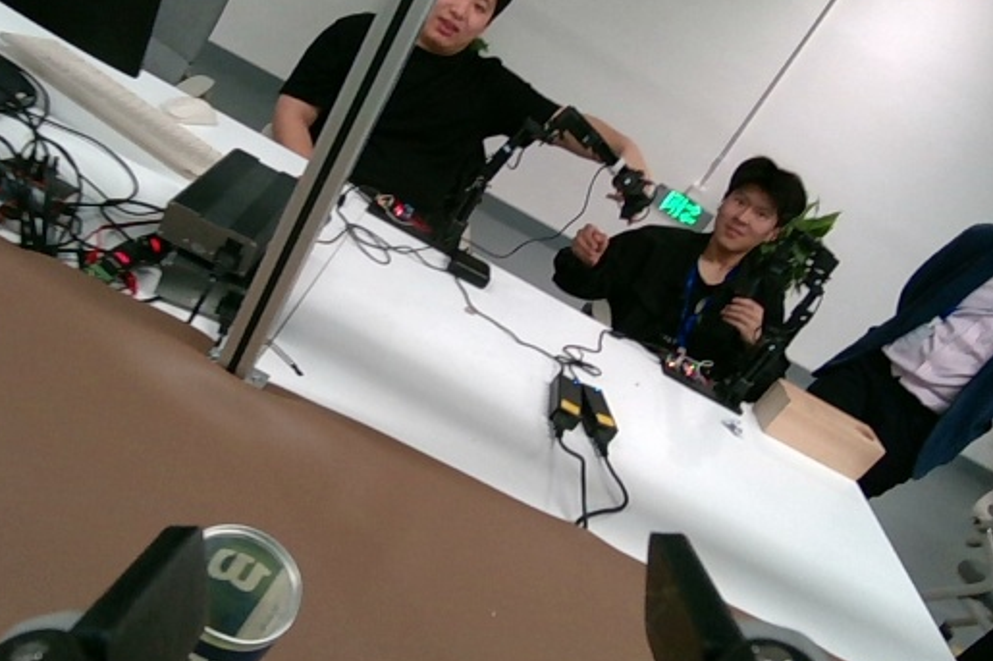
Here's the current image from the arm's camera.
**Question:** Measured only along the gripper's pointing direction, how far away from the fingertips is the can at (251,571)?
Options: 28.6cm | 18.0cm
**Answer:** 28.6cm

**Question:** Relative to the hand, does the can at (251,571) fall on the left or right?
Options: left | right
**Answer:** left

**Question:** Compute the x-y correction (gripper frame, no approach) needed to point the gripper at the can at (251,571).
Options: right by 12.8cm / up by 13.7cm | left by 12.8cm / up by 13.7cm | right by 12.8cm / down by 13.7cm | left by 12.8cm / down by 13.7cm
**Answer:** left by 12.8cm / down by 13.7cm

